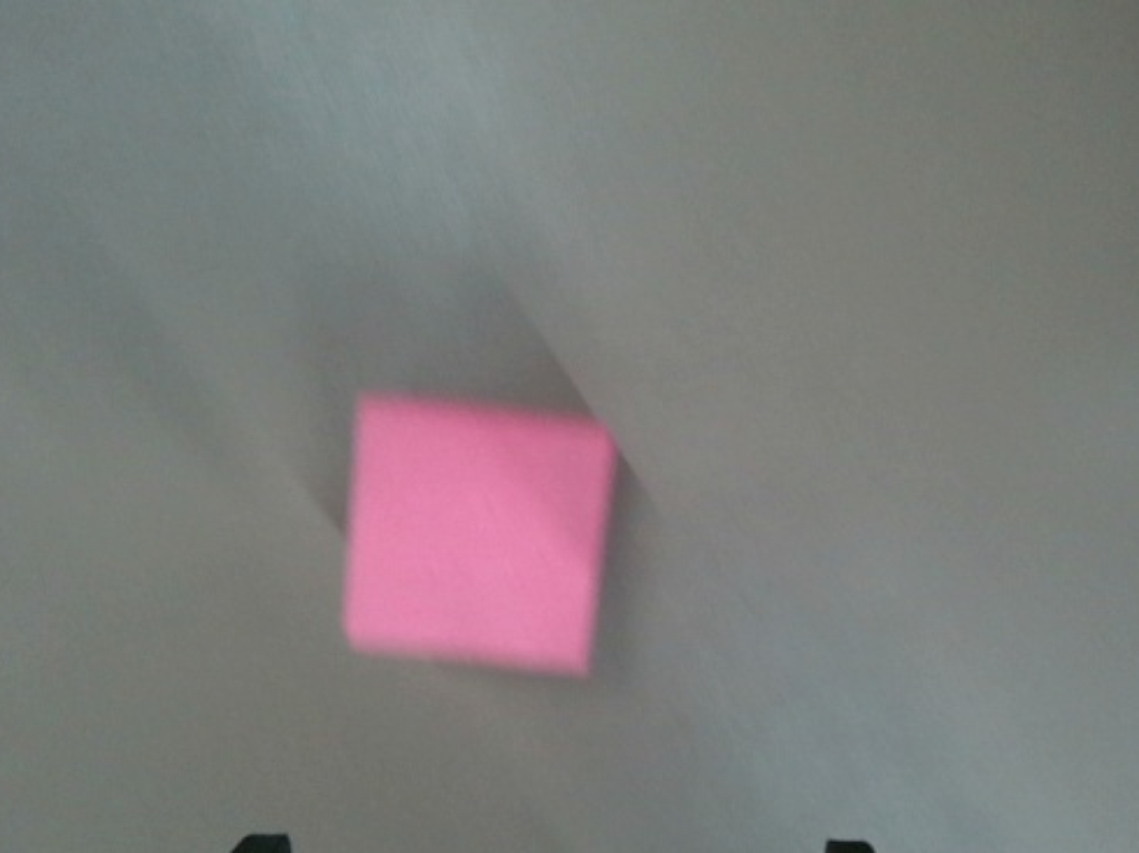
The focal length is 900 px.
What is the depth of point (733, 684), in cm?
29.3
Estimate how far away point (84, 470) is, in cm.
26.7
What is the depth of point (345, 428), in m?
0.270
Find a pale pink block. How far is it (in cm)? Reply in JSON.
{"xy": [480, 505], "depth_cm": 21.6}
